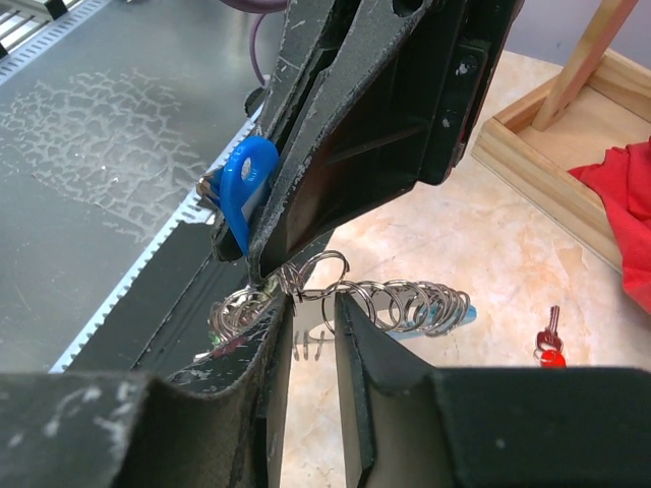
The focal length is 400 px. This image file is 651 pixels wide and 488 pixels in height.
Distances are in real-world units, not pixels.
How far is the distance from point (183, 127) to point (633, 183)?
1.688 feet

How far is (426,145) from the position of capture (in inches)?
5.48

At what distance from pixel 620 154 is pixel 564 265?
5.67 inches

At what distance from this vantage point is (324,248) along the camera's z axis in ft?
1.393

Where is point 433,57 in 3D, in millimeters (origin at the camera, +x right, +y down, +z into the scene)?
(33, -58, 121)

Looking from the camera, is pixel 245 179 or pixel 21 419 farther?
pixel 245 179

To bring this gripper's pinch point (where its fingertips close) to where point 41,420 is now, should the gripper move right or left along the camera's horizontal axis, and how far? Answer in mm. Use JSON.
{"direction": "left", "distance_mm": 18}

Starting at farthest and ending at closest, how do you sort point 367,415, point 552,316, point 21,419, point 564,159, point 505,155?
point 564,159 > point 505,155 > point 552,316 > point 367,415 > point 21,419

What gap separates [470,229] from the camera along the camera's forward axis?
43.7 cm

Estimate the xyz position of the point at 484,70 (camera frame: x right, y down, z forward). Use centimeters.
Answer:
(5.1, -5.6, 12.6)

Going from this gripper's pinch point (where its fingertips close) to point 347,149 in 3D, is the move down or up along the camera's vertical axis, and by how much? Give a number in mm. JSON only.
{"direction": "up", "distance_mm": 48}

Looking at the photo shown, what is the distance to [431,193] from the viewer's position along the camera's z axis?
461 millimetres

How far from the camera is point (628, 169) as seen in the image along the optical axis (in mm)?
420

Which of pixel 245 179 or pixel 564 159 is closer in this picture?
pixel 245 179

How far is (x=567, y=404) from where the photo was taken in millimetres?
33

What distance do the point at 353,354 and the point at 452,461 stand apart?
52 mm

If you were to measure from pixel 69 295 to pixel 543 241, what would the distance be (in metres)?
0.495

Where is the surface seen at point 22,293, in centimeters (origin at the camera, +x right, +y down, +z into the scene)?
(-29.9, 4.6, 39.0)

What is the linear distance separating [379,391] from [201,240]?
388 mm

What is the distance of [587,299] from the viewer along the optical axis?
1.304 feet

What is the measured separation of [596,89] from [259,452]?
0.661 metres

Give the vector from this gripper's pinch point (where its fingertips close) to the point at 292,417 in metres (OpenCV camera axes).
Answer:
(-0.025, 0.127, 0.194)

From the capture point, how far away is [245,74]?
55.4 centimetres

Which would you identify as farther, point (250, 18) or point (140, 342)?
point (250, 18)

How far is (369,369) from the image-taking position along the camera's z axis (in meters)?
0.079

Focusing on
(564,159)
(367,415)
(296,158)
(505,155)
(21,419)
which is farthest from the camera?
(564,159)

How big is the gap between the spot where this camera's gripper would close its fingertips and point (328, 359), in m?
0.234
